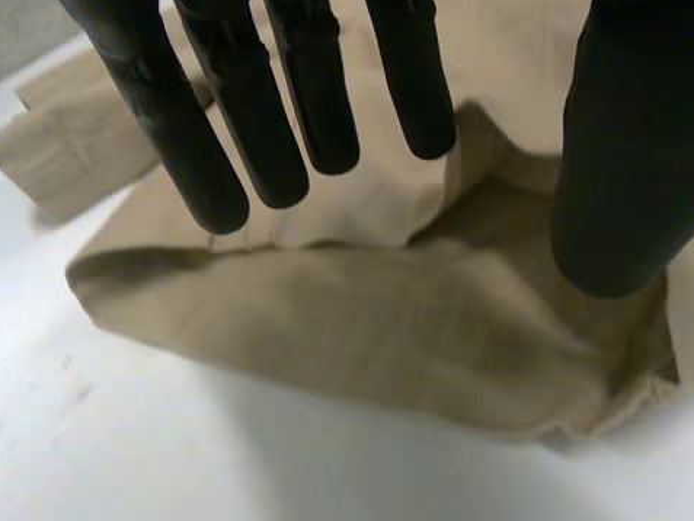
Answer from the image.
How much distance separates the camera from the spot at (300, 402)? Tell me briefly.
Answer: The spot at (300, 402) appears at a camera distance of 0.169 m.
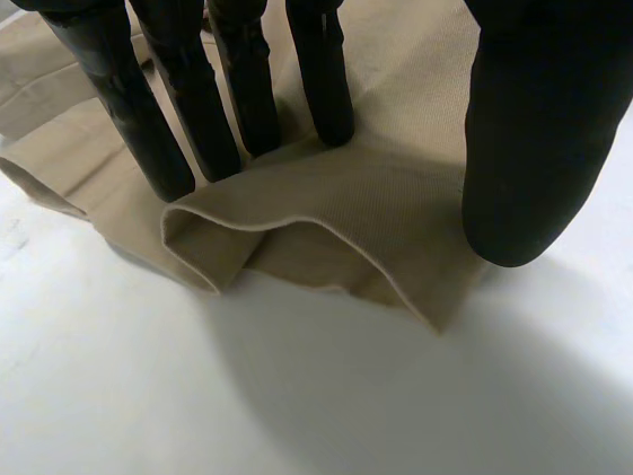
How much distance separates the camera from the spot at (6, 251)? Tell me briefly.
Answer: The spot at (6, 251) appears at a camera distance of 0.209 m.
